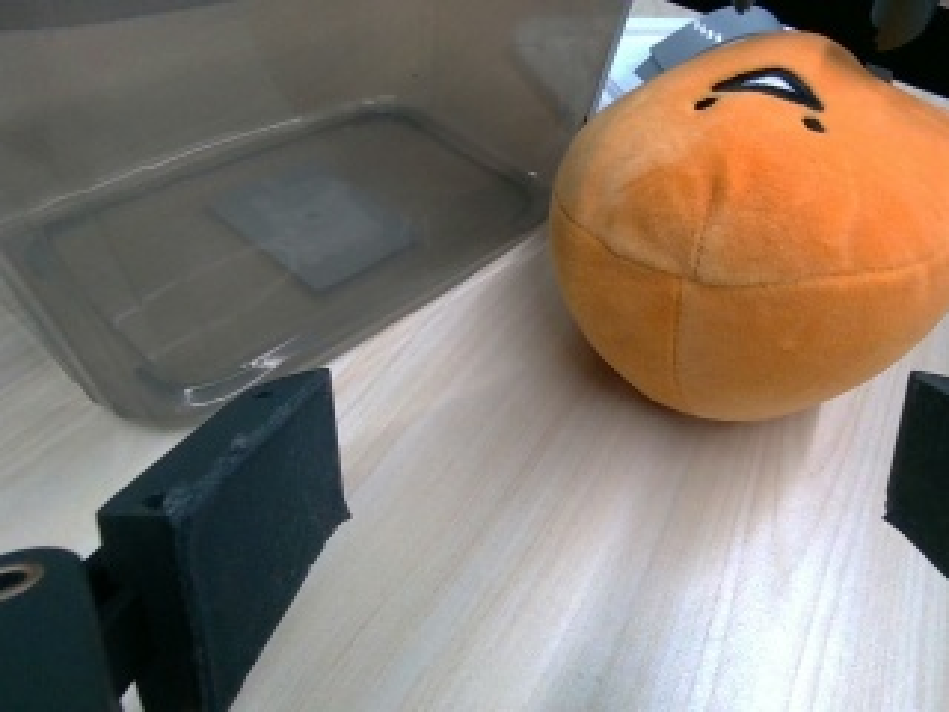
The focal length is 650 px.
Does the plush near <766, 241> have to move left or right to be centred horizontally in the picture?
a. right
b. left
b
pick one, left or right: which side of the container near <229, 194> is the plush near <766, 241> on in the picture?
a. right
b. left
a
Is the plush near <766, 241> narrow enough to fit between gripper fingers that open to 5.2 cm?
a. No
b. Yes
a
